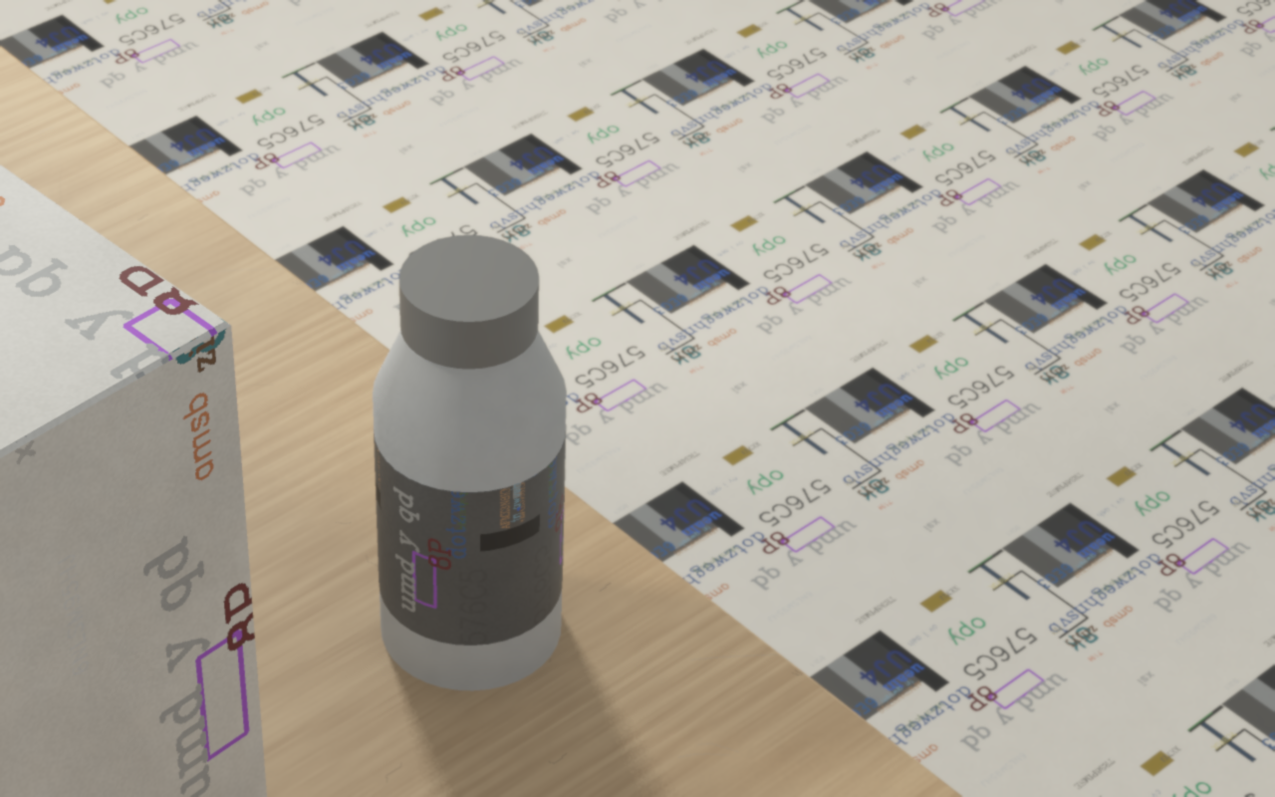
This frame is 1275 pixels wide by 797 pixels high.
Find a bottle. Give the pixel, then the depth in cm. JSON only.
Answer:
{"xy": [469, 469], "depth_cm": 62.1}

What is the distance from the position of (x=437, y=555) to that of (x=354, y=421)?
0.105m

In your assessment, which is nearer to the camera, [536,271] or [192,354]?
[192,354]

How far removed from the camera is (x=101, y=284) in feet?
1.537

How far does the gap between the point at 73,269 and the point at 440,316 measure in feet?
0.464

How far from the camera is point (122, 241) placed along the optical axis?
789mm

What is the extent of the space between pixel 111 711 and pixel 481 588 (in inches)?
6.51

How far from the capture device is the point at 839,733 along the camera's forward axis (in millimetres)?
659

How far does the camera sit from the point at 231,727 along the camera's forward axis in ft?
1.699

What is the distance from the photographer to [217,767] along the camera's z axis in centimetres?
52.1

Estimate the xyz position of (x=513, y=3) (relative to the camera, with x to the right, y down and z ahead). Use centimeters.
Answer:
(-8.6, -27.5, 199.7)

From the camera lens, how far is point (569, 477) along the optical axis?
5.340 feet

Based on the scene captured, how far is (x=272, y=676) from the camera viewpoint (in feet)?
2.188

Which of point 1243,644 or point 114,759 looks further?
point 1243,644

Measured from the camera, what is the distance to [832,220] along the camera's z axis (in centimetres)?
181.9

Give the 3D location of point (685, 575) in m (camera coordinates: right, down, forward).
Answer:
(0.026, 0.097, 1.571)
